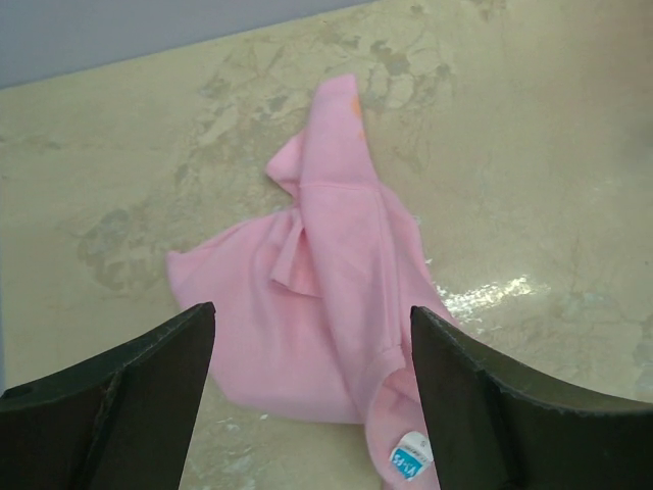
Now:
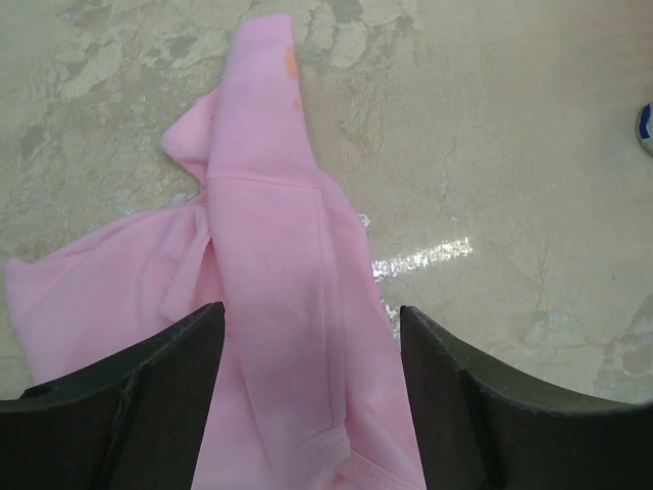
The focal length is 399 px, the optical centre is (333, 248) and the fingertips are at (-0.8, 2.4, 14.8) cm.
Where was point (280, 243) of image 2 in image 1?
[351, 228]
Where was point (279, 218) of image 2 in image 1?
[350, 212]
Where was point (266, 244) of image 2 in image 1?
[342, 229]
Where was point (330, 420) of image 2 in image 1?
[390, 344]
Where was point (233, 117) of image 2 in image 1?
[315, 147]
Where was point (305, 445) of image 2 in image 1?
[372, 360]
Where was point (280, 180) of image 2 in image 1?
[350, 186]
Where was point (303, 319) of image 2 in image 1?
[369, 277]
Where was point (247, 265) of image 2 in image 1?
[329, 244]
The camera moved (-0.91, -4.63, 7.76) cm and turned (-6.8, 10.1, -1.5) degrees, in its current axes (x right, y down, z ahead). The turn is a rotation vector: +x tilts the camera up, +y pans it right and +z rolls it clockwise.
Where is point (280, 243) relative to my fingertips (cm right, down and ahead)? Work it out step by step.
Same point in image 1: (351, 228)
Lens distortion: small
Without the rotation = (351, 228) rotated by (6.8, -10.1, 1.5) degrees = (281, 179)
Disparity in y = 179 - 243 = -64 px
Pixels from centre = 179 - 248 = -69 px
Depth = (focal length · move down - pixels from centre · move ahead) / disparity = (399 · (-4.63) - (-69) · 7.76) / (-64) = (-1847.37 - (-535.44)) / (-64) = -1311.93 / (-64) = 20.5 cm
Right of the camera = (x - centre x) · depth / focal length = (280 - 333) · 20.5 / 399 = -2.7 cm
Down from the camera = (y - centre y) · depth / focal length = (243 - 248) · 20.5 / 399 = -0.3 cm
Offset = (right, down, depth) - fingertips = (-2.7, -0.3, 20.5) - (-0.8, 2.4, 14.8) = (-1.9, -2.7, 5.7) cm
Would the fingertips close on that exact spot? no
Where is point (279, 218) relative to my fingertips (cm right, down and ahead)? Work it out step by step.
Same point in image 1: (350, 212)
Lens distortion: small
Without the rotation = (350, 212) rotated by (6.8, -10.1, 1.5) degrees = (281, 162)
Disparity in y = 162 - 218 = -56 px
Pixels from centre = 162 - 248 = -86 px
Depth = (focal length · move down - pixels from centre · move ahead) / disparity = (399 · (-4.63) - (-86) · 7.76) / (-56) = (-1847.37 - (-667.36)) / (-56) = -1180.01 / (-56) = 21.1 cm
Right of the camera = (x - centre x) · depth / focal length = (279 - 333) · 21.1 / 399 = -2.9 cm
Down from the camera = (y - centre y) · depth / focal length = (218 - 248) · 21.1 / 399 = -1.6 cm
Offset = (right, down, depth) - fingertips = (-2.9, -1.6, 21.1) - (-0.8, 2.4, 14.8) = (-2.1, -4.0, 6.3) cm
Would the fingertips close on that exact spot? no
